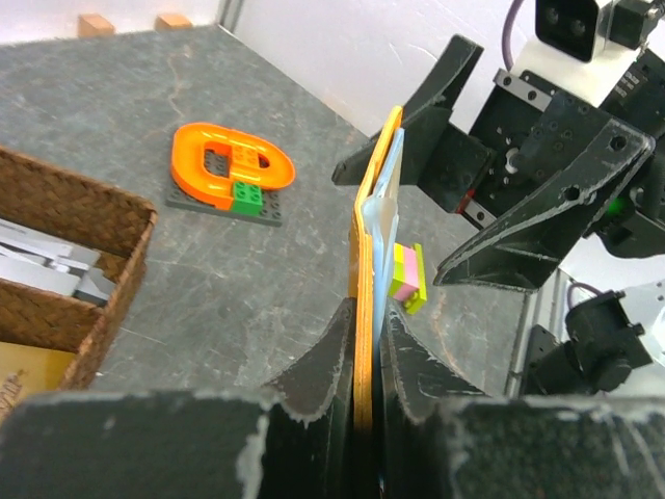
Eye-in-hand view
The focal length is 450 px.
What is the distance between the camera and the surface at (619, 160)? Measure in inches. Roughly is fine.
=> 8 in.
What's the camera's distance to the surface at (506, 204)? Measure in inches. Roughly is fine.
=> 11 in.
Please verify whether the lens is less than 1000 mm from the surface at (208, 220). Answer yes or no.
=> Yes.
